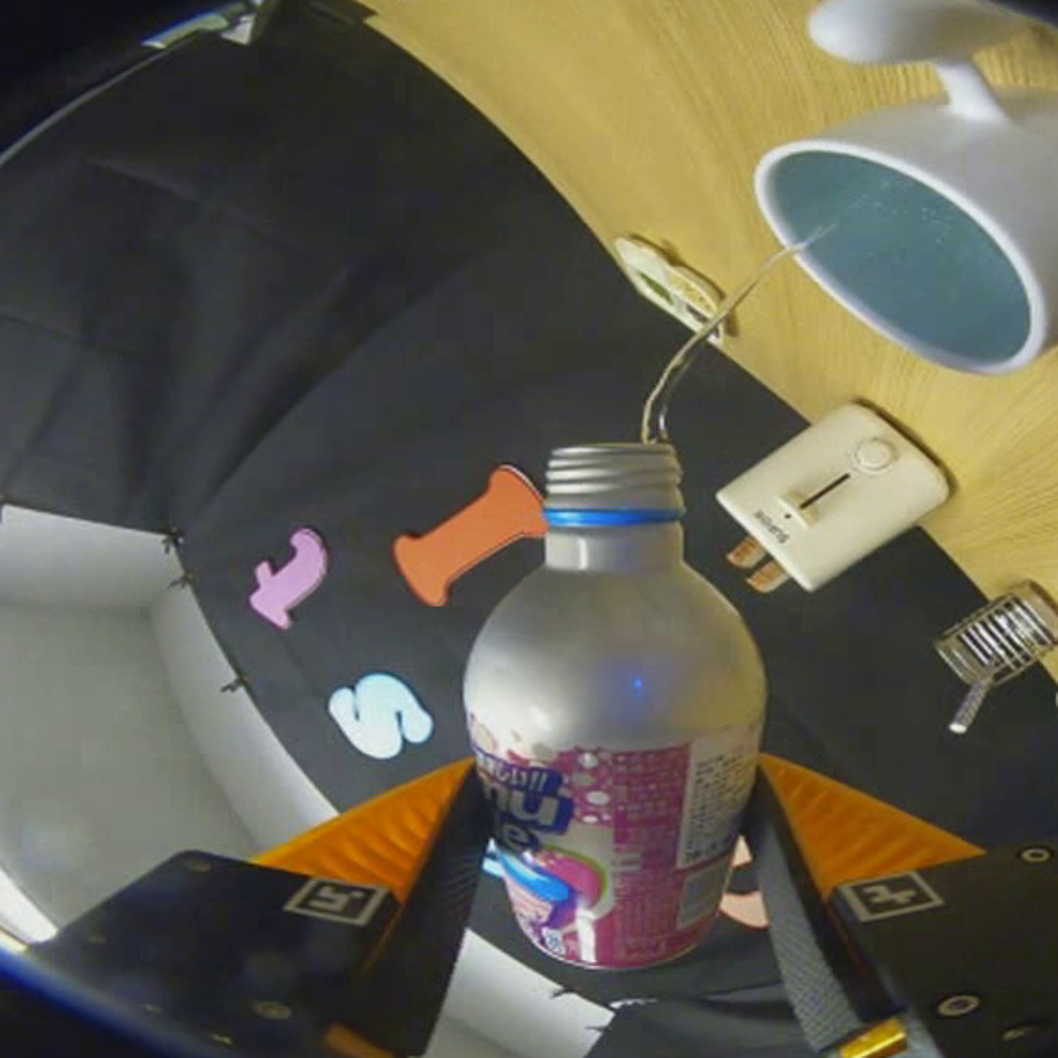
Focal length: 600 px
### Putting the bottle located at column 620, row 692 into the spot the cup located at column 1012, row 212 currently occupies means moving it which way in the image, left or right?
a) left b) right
b)

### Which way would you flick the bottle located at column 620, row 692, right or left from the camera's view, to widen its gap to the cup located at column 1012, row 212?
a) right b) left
b)

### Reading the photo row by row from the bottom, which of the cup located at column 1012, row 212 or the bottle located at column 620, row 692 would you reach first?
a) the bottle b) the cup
a)

